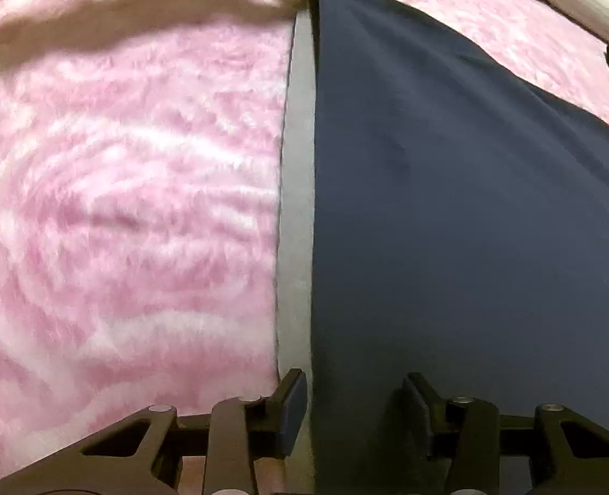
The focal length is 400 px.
the pink blanket at <94, 191>-pixel <119, 414> closer to camera: Pixel <119, 414>.
which farther pixel <563, 107> or the navy garment at <487, 213>: Pixel <563, 107>.
distant one of pixel <169, 203>, pixel <568, 452>: Pixel <169, 203>.
foreground pick, pixel <388, 241> vs pixel <43, 245>: Pixel <43, 245>.
distance from camera to pixel <570, 332>: 19.8 cm.
